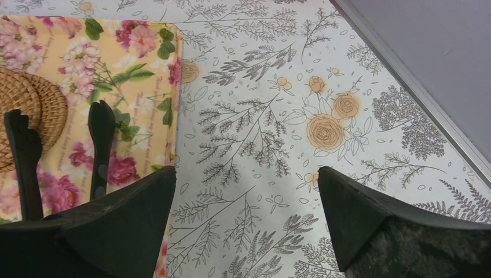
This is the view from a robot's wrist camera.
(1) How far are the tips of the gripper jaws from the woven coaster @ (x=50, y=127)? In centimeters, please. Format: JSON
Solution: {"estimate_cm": 19.8}
